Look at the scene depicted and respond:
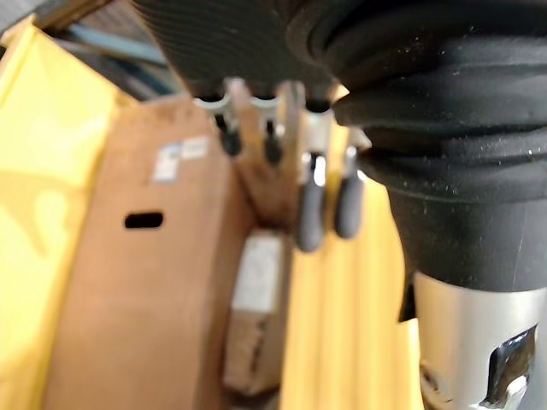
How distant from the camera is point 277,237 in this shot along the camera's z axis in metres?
0.384

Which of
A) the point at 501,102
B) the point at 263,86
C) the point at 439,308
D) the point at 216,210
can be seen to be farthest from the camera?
the point at 216,210

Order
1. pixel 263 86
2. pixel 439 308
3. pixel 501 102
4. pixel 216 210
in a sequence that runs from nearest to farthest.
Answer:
1. pixel 501 102
2. pixel 439 308
3. pixel 263 86
4. pixel 216 210

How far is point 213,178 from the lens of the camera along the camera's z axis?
1.137 ft

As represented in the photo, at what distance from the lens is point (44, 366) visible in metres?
0.362

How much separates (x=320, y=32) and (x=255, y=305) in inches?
13.19

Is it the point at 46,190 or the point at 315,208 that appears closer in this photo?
the point at 315,208

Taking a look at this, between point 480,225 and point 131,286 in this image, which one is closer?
point 480,225

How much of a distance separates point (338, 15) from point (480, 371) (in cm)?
8.8

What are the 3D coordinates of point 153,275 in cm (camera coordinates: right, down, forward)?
(-16.6, 8.0, 33.6)

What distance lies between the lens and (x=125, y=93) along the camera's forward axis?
481 millimetres

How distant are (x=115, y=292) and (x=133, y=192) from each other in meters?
0.145

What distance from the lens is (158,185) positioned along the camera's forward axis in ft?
1.238

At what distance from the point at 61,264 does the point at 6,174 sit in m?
0.143

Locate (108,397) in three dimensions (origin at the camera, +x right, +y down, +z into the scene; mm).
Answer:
(-208, 223, 311)

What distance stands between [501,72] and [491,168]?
16mm

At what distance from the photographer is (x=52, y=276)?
0.378 m

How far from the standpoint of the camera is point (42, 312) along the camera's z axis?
365mm

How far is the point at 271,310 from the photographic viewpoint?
34.0cm

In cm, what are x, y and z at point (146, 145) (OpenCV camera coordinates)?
(-21.3, -10.8, 41.0)

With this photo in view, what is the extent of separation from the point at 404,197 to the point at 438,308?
0.029m

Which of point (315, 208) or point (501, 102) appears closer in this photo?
point (501, 102)

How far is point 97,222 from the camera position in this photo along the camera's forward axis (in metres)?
0.403
